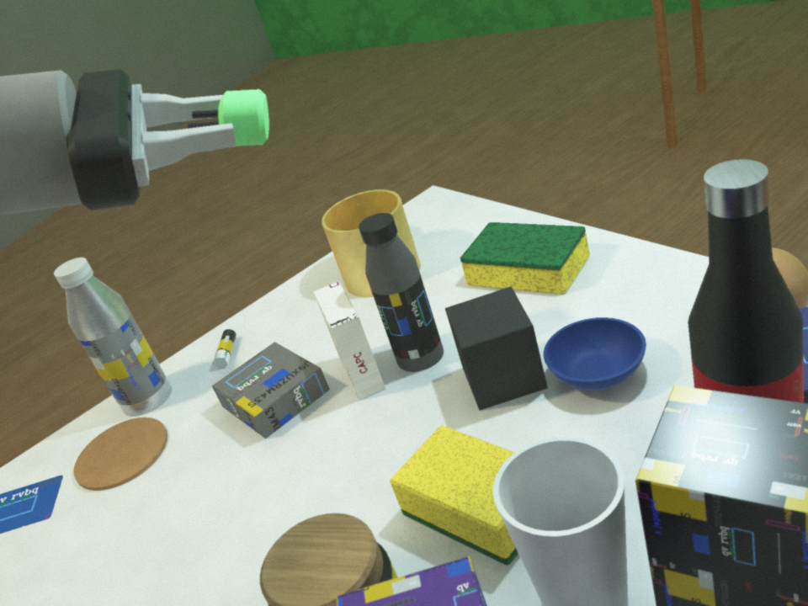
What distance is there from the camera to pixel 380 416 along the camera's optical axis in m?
0.695

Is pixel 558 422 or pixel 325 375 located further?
pixel 325 375

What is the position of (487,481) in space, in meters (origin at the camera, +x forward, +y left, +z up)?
(0.551, -0.056, -0.120)

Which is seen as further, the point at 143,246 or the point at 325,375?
the point at 143,246

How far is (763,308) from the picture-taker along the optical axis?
43.0 centimetres

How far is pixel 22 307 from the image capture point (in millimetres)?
2632

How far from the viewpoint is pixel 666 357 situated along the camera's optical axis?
0.659m

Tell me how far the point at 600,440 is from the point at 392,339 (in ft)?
0.674

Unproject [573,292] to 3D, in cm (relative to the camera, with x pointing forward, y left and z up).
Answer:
(76.6, -15.9, 1.0)

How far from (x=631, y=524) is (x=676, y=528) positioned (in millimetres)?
186

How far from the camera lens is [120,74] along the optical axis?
48.4cm

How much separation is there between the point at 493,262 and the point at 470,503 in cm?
30.3

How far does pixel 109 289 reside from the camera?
0.750m

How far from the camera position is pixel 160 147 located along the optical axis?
1.411ft

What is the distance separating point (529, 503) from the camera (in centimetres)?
48.0

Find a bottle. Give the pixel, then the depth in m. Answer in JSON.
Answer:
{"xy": [113, 340], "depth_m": 0.748}

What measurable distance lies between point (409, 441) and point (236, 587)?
172 mm

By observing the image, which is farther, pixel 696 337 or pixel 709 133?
pixel 709 133

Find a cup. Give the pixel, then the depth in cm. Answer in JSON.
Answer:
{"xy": [566, 501], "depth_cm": 48.7}
